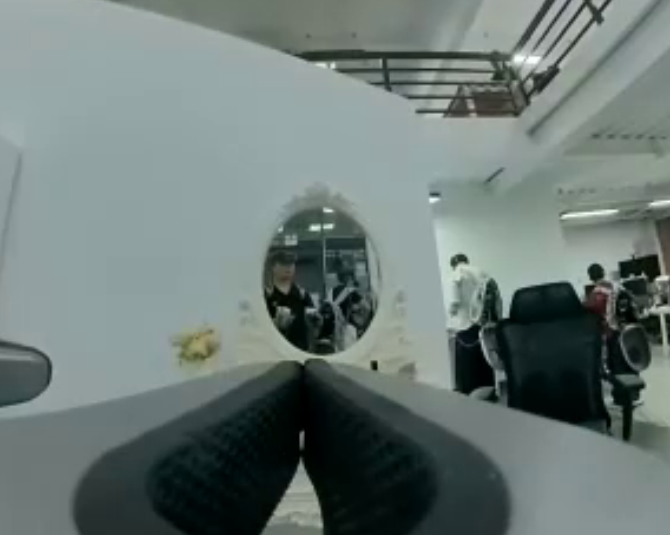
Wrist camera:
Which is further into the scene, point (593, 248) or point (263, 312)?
Point (593, 248).

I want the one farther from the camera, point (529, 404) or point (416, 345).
Point (529, 404).

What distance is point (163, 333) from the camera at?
~137 centimetres.

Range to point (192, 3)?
~439 centimetres.

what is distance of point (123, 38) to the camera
~151 centimetres.

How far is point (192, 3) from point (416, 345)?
~596 centimetres.

